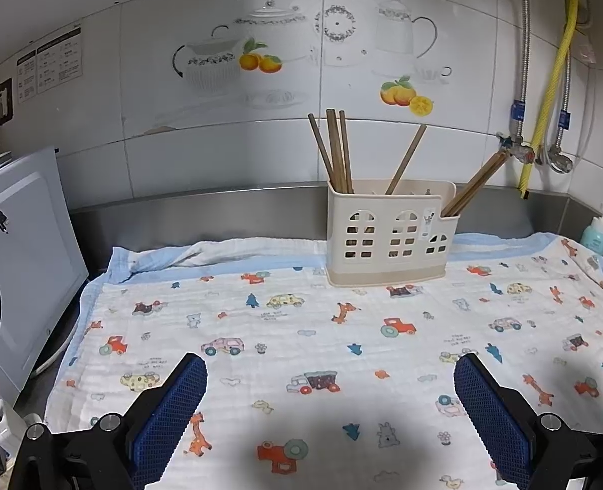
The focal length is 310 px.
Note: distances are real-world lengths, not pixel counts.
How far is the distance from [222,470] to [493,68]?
2.378ft

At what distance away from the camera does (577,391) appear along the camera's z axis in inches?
9.09

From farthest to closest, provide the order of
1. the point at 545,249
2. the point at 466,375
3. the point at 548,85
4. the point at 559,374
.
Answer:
the point at 545,249 > the point at 548,85 > the point at 559,374 > the point at 466,375

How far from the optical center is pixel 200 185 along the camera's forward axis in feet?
1.649

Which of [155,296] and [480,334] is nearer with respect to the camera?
[480,334]

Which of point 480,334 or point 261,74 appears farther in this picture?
point 261,74

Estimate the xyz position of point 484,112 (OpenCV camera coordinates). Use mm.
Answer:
(343, -265, 479)

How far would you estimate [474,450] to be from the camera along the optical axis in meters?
0.207

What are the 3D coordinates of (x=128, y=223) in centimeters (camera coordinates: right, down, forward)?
(-30.7, -4.2, 48.5)

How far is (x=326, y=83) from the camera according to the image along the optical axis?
445 mm

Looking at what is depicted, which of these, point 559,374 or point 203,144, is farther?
point 203,144

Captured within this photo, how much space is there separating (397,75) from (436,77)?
0.248 ft

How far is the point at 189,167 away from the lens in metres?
0.485

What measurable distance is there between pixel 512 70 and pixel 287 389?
2.211 feet

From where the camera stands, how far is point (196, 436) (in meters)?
0.240

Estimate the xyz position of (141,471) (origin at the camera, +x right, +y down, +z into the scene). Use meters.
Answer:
(-0.044, 0.057, 0.056)

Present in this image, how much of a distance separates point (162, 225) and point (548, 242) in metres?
0.785

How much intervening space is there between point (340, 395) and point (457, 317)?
0.666ft

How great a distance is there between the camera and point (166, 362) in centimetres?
31.9

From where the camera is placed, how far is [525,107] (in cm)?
46.8

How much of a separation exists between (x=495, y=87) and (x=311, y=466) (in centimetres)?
66.2

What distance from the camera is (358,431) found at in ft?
0.807

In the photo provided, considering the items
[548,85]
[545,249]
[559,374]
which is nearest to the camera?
[559,374]
